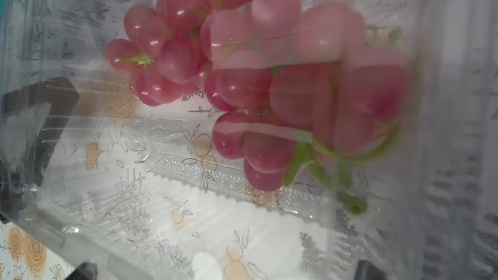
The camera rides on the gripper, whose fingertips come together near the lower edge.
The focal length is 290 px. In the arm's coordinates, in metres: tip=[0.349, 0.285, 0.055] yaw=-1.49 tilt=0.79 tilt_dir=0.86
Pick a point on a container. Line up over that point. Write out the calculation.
Container: at (229, 252)
Going straight down, the gripper lands at: (276, 240)
Offset right in the image ≈ -0.025 m
Offset up in the image ≈ -0.010 m
Image right, in the arm's axes = (cos(yaw), sin(yaw)) = (cos(-1.49), sin(-1.49)) = (0.081, -0.997)
Image up, in the arm's axes = (-sin(yaw), cos(yaw)) = (0.997, 0.081)
Move = offset right × image right + offset up × image up = -0.025 × (0.081, -0.997) + (-0.010) × (0.997, 0.081) = (-0.012, 0.024) m
Target = tip + move = (0.349, 0.285) + (-0.012, 0.024) = (0.337, 0.309) m
Distance to move = √((-0.012)² + 0.024²) = 0.027 m
Lined up before moving (within 0.02 m)? 0.027 ≥ 0.02, so no
